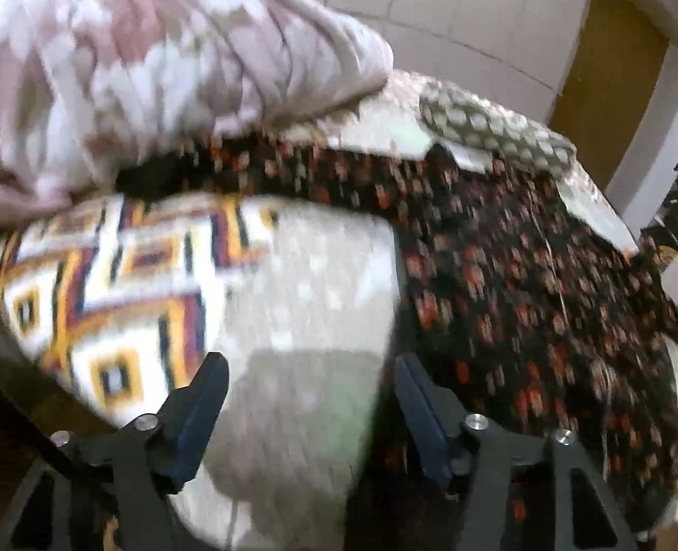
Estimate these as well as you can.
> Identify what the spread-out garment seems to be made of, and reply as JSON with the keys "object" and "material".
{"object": "garment", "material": "fabric"}
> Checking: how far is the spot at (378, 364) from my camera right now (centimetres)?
23.6 centimetres
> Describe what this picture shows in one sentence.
A two-fingered gripper is held over a bed on which a dark patterned garment is spread out, with a bulky floral bundle and a small dotted cushion nearby.
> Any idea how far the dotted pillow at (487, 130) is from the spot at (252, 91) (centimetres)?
50.6 centimetres
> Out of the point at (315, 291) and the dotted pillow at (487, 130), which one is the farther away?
the dotted pillow
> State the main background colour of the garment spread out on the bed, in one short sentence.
The garment is mainly black.
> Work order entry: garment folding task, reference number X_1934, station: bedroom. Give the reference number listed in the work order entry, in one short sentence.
The reference number is X_1934.
